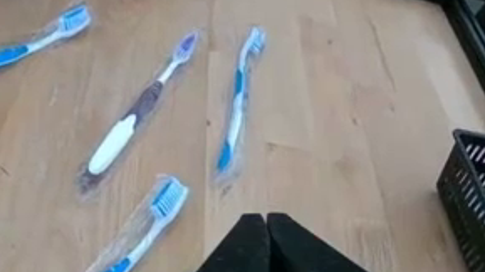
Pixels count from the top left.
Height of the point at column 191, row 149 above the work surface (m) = 0.000
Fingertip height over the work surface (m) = 0.197
